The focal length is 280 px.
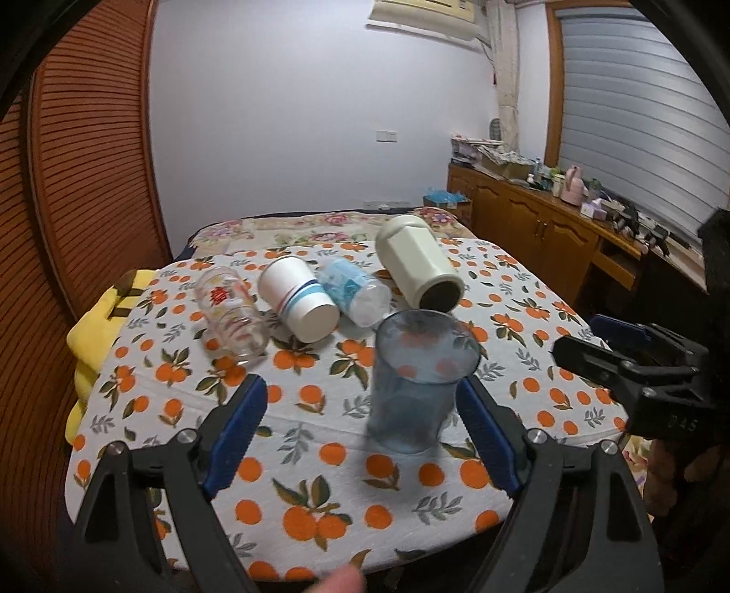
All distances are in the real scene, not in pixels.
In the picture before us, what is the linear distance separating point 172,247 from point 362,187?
1.726 meters

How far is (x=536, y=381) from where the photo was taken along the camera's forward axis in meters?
0.255

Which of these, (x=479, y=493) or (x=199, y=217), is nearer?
(x=479, y=493)

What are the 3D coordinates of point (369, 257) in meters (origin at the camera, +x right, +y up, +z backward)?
(0.010, 0.076, -0.466)

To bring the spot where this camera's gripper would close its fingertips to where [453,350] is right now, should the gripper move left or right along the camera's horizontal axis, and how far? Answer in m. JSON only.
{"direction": "right", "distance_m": 0.054}

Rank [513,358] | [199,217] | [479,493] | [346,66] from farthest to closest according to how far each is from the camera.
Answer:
[199,217] > [346,66] > [513,358] > [479,493]

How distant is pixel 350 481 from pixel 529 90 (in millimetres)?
2533

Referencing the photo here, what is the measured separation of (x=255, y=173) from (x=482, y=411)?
2.244 m

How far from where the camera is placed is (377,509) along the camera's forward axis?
15.8 centimetres

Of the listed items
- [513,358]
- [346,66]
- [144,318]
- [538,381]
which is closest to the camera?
[538,381]

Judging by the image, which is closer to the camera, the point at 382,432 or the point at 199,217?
the point at 382,432

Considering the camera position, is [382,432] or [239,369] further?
[239,369]

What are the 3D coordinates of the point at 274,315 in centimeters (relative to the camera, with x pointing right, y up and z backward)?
(-10.8, -1.5, -33.1)

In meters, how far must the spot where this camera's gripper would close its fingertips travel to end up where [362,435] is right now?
0.107

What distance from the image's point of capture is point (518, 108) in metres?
1.603

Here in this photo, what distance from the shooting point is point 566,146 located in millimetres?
1367

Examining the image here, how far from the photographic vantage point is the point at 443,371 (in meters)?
0.145

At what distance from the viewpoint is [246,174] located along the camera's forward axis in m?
1.863

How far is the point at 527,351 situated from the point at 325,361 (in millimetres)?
237

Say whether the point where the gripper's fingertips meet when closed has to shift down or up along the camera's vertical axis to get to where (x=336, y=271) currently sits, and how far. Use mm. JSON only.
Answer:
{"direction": "up", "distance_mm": 71}

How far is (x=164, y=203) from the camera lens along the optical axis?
1766mm

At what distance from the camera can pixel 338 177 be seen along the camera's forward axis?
2.071m

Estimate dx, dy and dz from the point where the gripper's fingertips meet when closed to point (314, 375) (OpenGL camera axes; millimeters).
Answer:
(-46, -34, -129)

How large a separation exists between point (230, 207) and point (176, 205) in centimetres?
48.3

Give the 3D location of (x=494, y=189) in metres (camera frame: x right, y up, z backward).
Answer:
(0.914, 0.794, -1.684)

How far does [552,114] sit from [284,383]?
2.259m

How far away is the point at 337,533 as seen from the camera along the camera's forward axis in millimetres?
142
